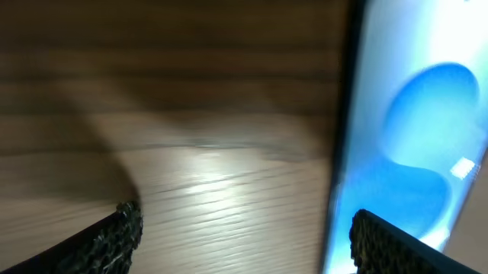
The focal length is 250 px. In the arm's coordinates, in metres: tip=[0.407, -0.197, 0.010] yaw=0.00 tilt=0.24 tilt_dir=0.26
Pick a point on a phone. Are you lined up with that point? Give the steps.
Phone: pixel (410, 148)
Spot straight below the gripper: (236, 202)
Error right in the image ≈ 0.073 m
Error up in the image ≈ 0.024 m
Image right, in the arm's axes = (cos(yaw), sin(yaw)) = (cos(0.00), sin(0.00)) = (1.000, 0.000)
Image up, in the arm's axes = (-sin(yaw), cos(yaw)) = (0.000, 1.000)
Move = error right × image right + error up × image up = 0.073 × (1.000, 0.000) + 0.024 × (0.000, 1.000) = (0.073, 0.024) m
New position = tip + move = (0.407, -0.197) + (0.073, 0.024) = (0.480, -0.173) m
Length of the move = √(0.073² + 0.024²) = 0.077 m
Lined up (within 0.02 m)? 0.077 ≥ 0.02, so no
